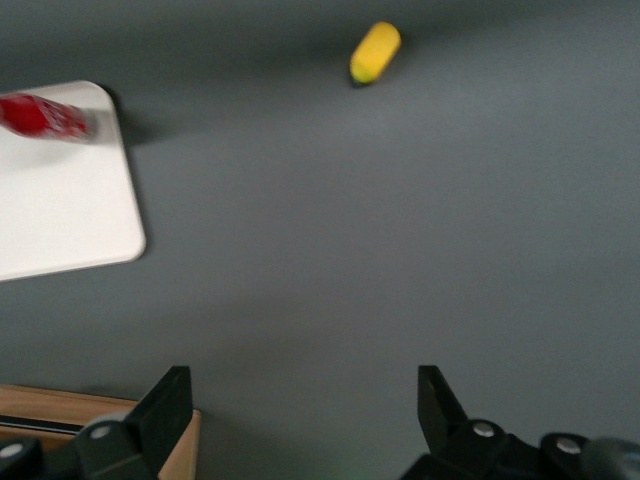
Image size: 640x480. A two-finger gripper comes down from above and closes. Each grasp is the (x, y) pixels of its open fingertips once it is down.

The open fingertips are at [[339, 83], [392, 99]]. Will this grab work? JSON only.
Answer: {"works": false, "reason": "misses"}

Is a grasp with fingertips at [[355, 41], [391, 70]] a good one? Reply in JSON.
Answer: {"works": true}

